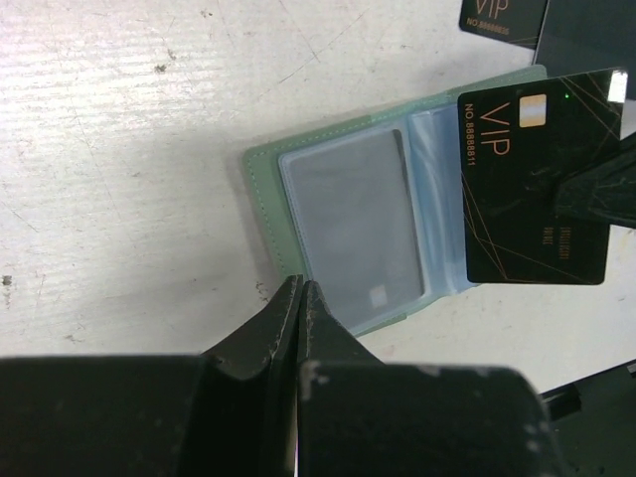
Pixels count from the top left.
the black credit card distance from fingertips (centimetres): 10
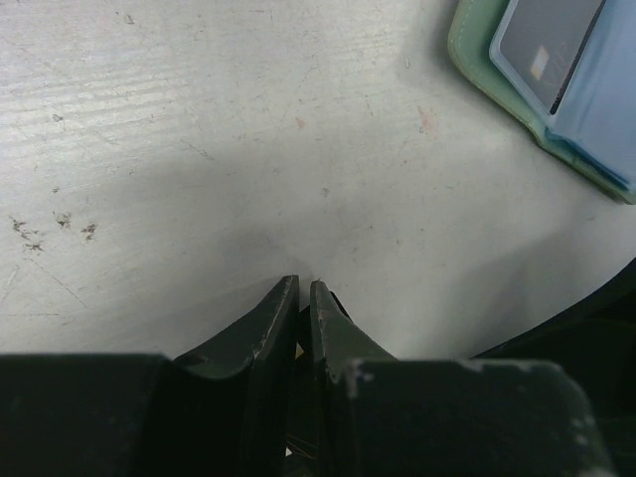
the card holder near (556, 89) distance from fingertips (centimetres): 14
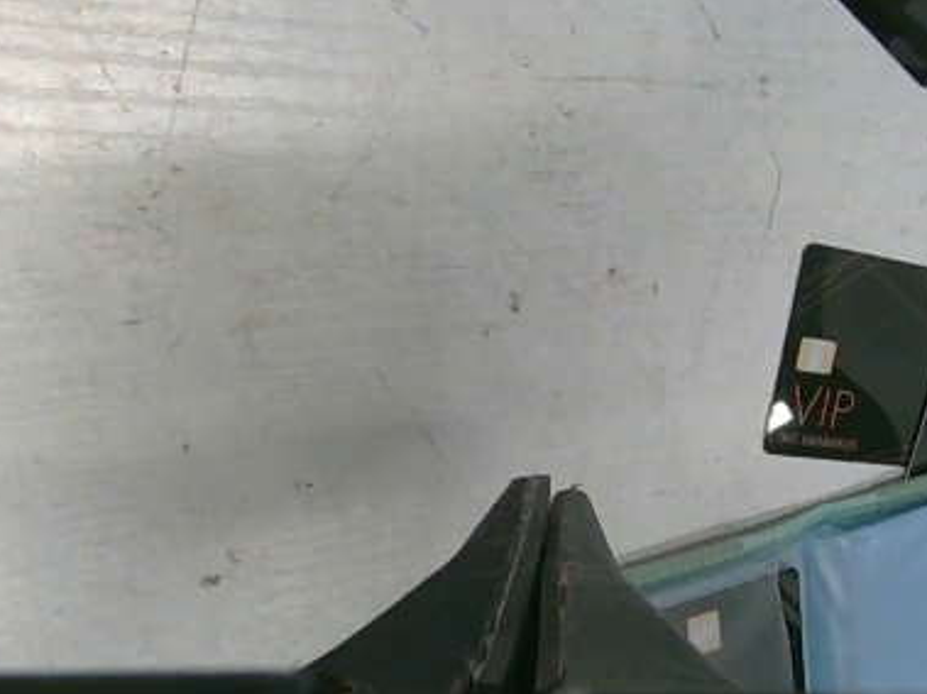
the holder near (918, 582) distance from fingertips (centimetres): 15
